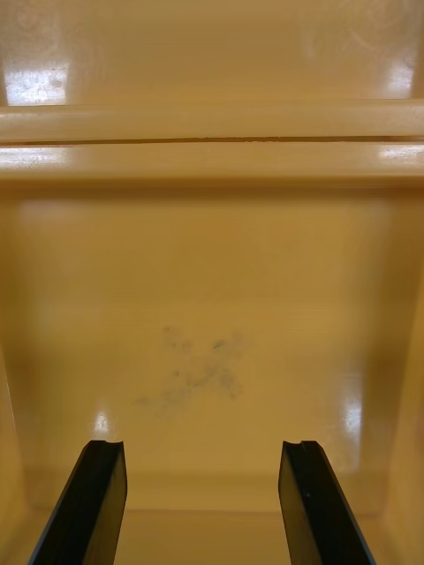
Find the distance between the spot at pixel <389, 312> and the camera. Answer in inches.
Roughly 9.6 inches.

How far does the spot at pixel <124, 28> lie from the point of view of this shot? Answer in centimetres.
Roughly 20.1 centimetres.

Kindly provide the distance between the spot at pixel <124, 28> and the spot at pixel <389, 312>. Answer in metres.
Roughly 0.248 metres.

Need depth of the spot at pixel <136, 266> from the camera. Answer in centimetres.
Roughly 23.9 centimetres.

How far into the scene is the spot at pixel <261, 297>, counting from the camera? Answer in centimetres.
Roughly 24.3 centimetres.

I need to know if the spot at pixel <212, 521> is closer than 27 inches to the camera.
Yes.

